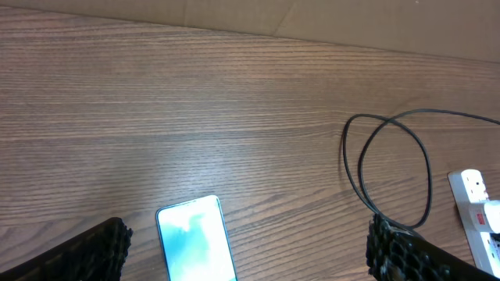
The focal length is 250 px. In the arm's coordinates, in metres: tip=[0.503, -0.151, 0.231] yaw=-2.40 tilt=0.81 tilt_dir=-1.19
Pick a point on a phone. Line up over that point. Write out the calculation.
Phone: pixel (191, 227)
Going straight down, the gripper lands at: (182, 219)
Gap right in the image ≈ 0.010 m
Gap up in the image ≈ -0.009 m
Image right, in the arm's axes = (cos(yaw), sin(yaw)) = (cos(-2.40), sin(-2.40)) = (-0.737, -0.675)
Image up, in the arm's axes = (-sin(yaw), cos(yaw)) = (0.675, -0.737)
Move = gap right * image right + gap up * image up = 0.010 * (-0.737, -0.675) + (-0.009) * (0.675, -0.737) = (-0.013, 0.000) m
New position = tip + move = (0.503, -0.151) + (-0.013, 0.000) = (0.490, -0.151) m
Length of the move = sqrt((-0.013)^2 + 0.000^2) = 0.013 m
Lined up to begin with (within 0.02 m)? 0.013 < 0.02, so yes
